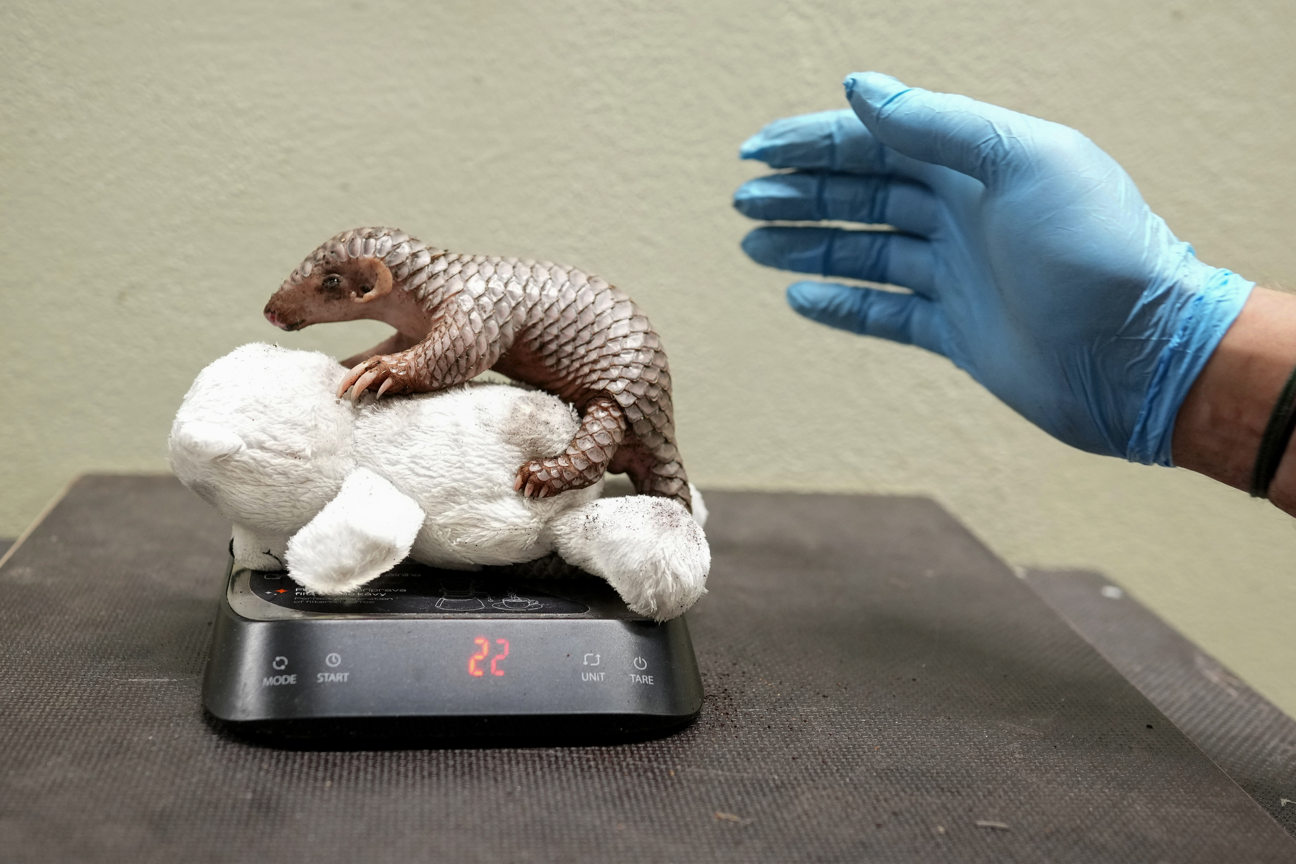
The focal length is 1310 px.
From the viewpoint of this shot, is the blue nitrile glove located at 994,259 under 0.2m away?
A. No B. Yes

A

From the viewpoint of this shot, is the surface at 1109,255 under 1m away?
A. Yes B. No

A

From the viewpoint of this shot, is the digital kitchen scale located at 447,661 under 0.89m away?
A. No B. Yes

B

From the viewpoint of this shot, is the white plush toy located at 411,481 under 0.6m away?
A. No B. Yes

B

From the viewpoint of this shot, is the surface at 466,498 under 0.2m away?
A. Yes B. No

B

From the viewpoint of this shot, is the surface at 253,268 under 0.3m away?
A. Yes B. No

B

